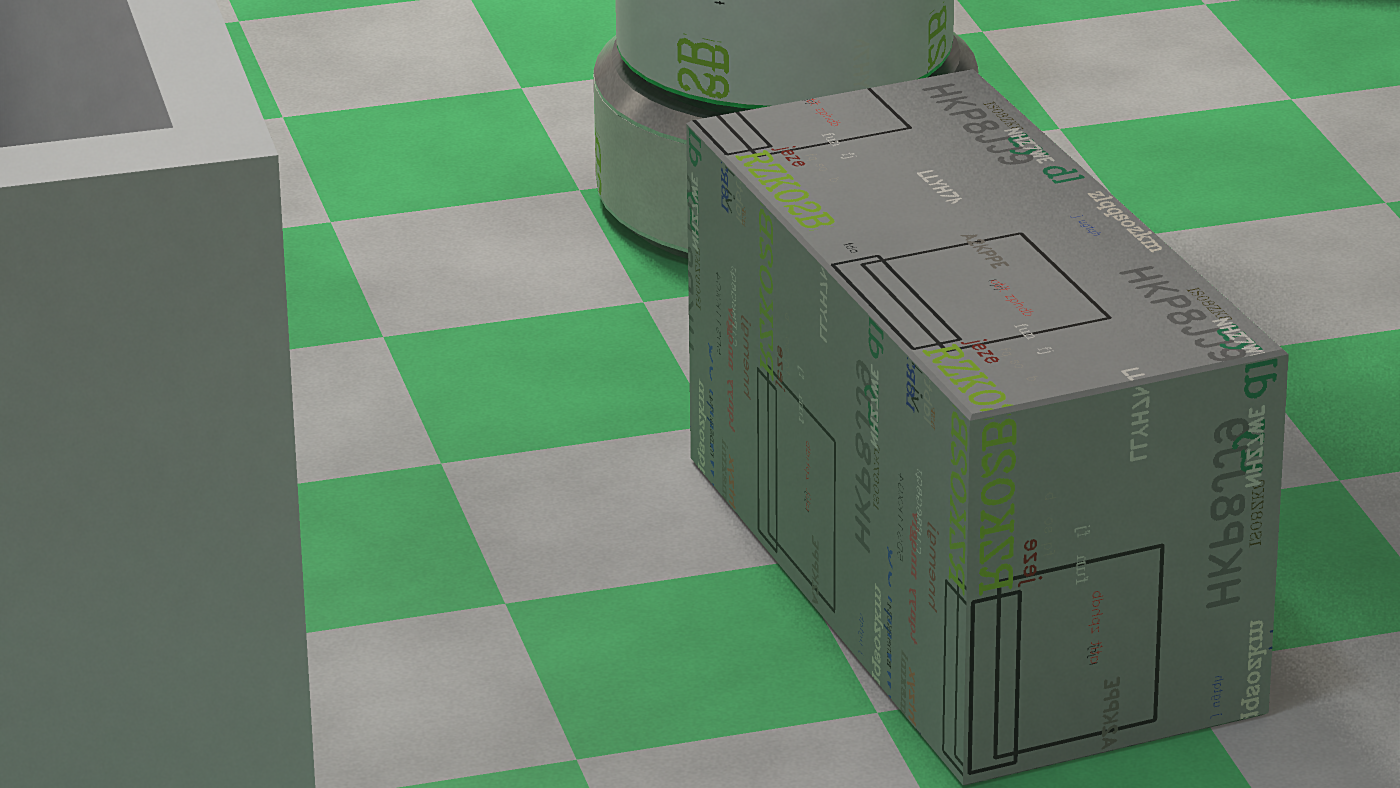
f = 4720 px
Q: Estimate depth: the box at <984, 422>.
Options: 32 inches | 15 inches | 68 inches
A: 32 inches
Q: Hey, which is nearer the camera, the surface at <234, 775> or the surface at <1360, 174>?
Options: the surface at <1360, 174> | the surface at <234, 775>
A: the surface at <234, 775>
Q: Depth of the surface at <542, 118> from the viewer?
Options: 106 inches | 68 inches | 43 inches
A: 43 inches
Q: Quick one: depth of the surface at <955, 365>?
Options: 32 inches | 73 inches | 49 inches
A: 32 inches
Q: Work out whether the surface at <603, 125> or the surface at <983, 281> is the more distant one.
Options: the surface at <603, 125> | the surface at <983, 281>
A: the surface at <603, 125>
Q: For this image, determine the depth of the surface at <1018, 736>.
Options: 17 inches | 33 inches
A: 33 inches
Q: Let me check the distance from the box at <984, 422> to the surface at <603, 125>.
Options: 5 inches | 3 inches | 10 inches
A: 10 inches
